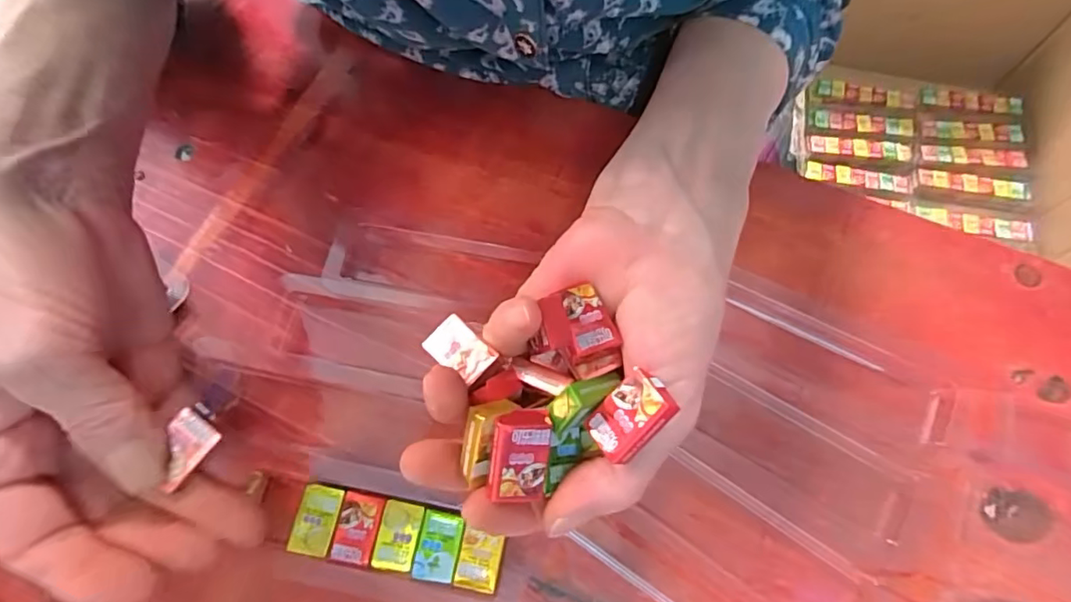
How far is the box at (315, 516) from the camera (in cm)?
22.5
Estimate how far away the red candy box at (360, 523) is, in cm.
22.5
